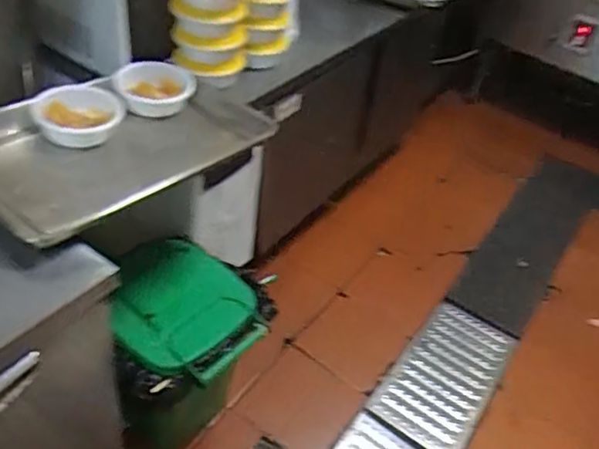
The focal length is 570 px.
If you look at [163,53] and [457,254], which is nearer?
[163,53]

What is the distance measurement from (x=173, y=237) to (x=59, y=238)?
562mm

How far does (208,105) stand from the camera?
1358mm

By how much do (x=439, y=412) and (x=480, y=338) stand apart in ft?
1.359

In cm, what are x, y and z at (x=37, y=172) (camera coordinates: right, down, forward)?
(-52.4, -10.4, 114.8)

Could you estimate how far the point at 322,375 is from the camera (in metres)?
1.842

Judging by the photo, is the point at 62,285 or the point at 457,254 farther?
the point at 457,254

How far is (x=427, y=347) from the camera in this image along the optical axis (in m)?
2.109

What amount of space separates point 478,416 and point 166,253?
1126 millimetres

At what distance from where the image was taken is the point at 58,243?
966 millimetres

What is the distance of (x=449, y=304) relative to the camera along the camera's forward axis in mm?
2311

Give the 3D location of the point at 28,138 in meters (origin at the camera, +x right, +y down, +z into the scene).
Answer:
(-0.552, -0.175, 1.170)

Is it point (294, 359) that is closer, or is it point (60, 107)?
point (60, 107)

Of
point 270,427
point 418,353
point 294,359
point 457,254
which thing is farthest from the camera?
point 457,254

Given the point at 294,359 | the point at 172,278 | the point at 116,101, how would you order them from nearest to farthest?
the point at 116,101
the point at 172,278
the point at 294,359

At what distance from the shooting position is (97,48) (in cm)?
136.4

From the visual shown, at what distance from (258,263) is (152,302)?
35.11 inches

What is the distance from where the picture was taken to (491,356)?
6.860 feet

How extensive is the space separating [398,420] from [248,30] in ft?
4.087

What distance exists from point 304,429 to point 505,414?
2.333ft

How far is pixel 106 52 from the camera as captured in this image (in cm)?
136.8

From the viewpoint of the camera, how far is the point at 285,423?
168.4 centimetres

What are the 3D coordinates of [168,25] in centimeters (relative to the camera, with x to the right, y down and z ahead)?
(-31.5, -47.9, 138.4)
